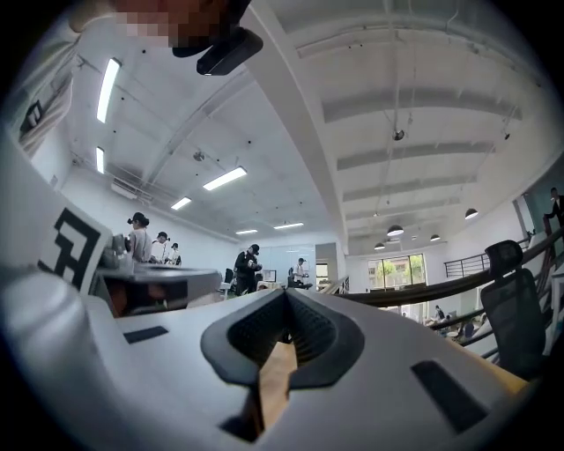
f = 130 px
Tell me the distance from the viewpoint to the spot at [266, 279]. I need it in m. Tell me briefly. Around 5.60 meters.
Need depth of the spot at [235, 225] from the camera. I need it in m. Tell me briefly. Depth: 6.74 meters.
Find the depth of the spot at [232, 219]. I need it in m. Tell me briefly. Approximately 6.63 meters.
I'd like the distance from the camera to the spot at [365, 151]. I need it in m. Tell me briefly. Looks like 2.73 meters.
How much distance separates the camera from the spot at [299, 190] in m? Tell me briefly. 4.30 meters or so.
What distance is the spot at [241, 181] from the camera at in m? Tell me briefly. 3.92 meters, roughly.
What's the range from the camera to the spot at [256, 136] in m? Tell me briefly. Its depth is about 2.50 meters.
